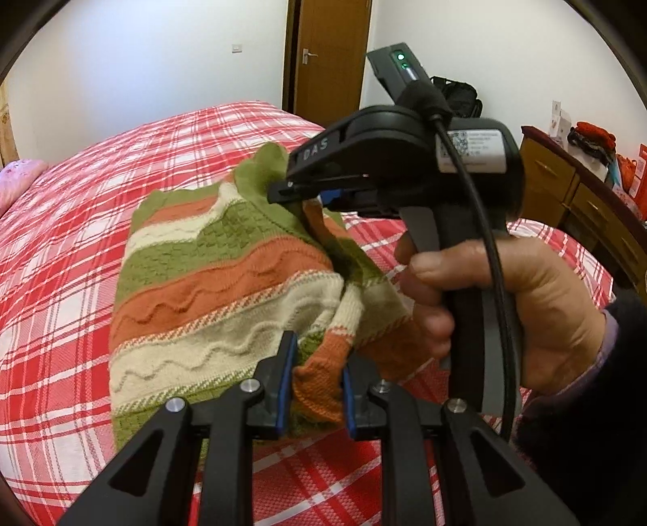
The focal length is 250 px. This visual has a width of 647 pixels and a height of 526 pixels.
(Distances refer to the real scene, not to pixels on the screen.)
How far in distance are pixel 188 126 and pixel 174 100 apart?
4.433 feet

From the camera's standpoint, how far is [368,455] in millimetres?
128

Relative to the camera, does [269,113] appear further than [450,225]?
Yes

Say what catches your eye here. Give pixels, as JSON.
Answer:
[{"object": "wooden dresser", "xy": [566, 182]}, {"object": "wooden door", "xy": [327, 53]}, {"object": "red plaid bed", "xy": [81, 251]}, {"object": "small knitted sweater", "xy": [210, 283]}]

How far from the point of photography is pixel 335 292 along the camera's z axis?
0.416ft

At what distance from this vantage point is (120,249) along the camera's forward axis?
0.748ft

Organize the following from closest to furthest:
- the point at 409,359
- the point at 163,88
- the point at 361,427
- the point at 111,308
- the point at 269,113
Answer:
the point at 361,427 → the point at 409,359 → the point at 111,308 → the point at 269,113 → the point at 163,88

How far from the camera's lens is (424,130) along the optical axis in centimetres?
7.2

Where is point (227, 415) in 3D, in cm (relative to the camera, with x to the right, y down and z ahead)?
(-2.7, 4.1, 6.1)

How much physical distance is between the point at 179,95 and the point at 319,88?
47.64 inches

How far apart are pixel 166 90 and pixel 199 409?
2.20 meters

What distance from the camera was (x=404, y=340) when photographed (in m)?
0.14

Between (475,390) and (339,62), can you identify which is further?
(339,62)

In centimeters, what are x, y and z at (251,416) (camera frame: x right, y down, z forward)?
(-2.1, 4.4, 6.6)

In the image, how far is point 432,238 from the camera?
0.336 feet

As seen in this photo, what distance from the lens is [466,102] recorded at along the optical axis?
1046mm

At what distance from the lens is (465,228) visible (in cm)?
9.0

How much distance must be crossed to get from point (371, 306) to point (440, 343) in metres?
0.05
